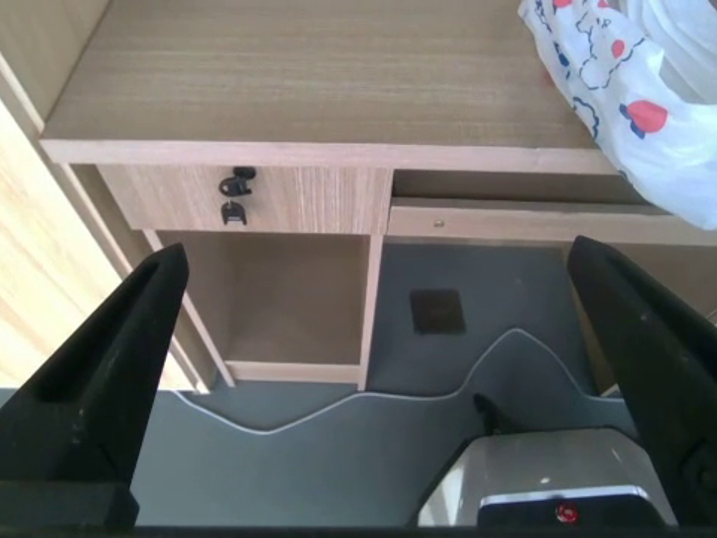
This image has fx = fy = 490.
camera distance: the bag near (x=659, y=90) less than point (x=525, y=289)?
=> Yes
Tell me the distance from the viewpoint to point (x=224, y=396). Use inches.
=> 39.9
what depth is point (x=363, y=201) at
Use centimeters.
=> 52.0
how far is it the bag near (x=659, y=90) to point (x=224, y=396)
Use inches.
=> 36.0
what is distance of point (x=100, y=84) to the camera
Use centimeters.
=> 46.6
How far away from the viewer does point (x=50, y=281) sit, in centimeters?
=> 61.3
